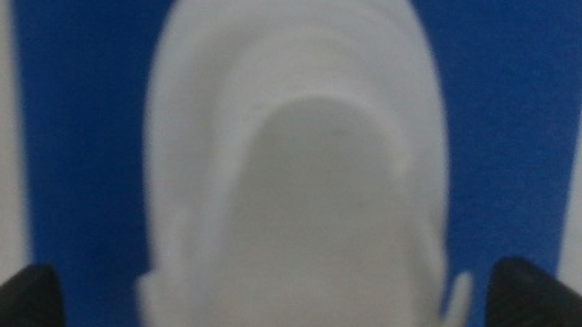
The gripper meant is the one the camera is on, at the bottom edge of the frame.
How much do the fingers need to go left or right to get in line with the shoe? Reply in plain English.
Seen from the wrist camera, the shoe is offset from the fingertips by 4 mm to the right.
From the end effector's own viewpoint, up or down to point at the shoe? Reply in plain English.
In my own camera frame, to point at the shoe I have to go up.
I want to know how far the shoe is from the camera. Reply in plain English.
The shoe has a depth from the camera of 133 mm.
